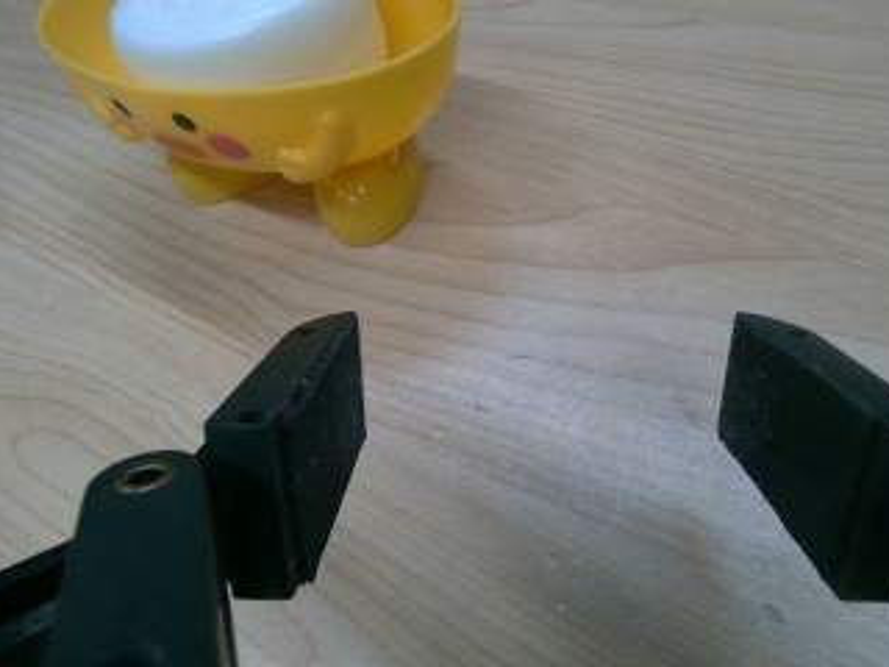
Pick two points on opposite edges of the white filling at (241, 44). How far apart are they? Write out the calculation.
Actual size ≈ 6.2 cm
Edge pixels: (115, 44), (381, 44)
Apparent size = 381 - 115 = 266 px
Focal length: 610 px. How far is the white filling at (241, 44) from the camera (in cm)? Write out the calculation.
Distance from the camera = focal length × actual size / apparent size = 610 × 6.2 / 266 = 14.2 cm
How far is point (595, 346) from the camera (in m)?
0.148
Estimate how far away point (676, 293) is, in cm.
15.3
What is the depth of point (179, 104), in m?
0.135
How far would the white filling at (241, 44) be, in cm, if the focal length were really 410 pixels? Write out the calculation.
Distance from the camera = focal length × actual size / apparent size = 410 × 6.2 / 266 = 9.6 cm
